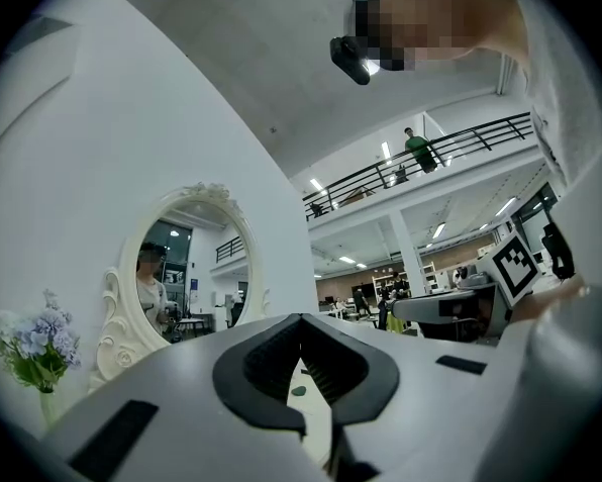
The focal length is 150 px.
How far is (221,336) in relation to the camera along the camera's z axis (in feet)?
0.228

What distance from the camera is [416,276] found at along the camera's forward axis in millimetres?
2096

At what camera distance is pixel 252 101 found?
107.25 inches

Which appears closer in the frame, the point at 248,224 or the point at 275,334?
the point at 275,334

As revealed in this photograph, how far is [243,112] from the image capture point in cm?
293.9

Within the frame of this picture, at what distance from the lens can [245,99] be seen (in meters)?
2.660

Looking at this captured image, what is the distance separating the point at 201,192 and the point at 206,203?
0.054 meters

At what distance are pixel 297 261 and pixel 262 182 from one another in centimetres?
58.8

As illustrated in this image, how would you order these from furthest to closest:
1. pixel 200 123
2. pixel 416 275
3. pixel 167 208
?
pixel 416 275 → pixel 200 123 → pixel 167 208

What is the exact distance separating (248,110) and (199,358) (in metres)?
4.470

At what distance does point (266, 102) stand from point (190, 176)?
12.279 feet

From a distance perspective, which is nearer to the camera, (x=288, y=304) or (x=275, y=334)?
(x=275, y=334)

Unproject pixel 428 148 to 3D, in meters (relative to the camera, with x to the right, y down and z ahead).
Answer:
(2.664, -1.912, 2.338)

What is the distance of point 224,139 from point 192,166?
36.7cm

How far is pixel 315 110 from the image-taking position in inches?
113.29

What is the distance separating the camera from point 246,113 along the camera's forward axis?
2.972 m

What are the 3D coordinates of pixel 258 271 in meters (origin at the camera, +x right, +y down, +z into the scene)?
(-0.198, 0.141, 0.684)

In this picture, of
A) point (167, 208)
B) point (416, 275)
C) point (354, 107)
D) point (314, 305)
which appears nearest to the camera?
point (167, 208)

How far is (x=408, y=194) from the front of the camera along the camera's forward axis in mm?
2364

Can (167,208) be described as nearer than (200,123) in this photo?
Yes

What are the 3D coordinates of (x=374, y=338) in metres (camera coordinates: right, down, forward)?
(0.038, 0.051, 0.068)

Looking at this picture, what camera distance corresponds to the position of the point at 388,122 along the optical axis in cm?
282.1

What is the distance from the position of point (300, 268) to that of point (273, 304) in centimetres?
39.3
